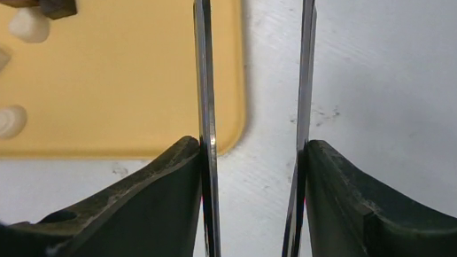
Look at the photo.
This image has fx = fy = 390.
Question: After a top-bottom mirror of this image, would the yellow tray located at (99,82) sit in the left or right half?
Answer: Left.

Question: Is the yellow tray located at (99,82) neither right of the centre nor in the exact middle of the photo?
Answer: Yes.

